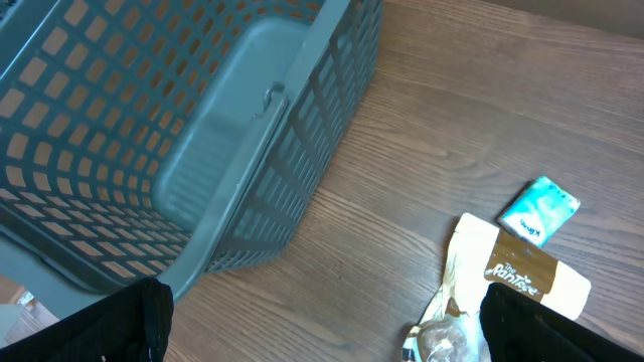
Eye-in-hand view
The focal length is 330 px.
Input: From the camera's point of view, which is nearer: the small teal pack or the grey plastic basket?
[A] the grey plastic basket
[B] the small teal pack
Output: B
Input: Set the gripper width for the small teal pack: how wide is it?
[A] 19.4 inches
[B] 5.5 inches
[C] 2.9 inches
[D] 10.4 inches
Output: C
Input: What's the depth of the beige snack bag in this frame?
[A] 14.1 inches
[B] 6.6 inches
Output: A
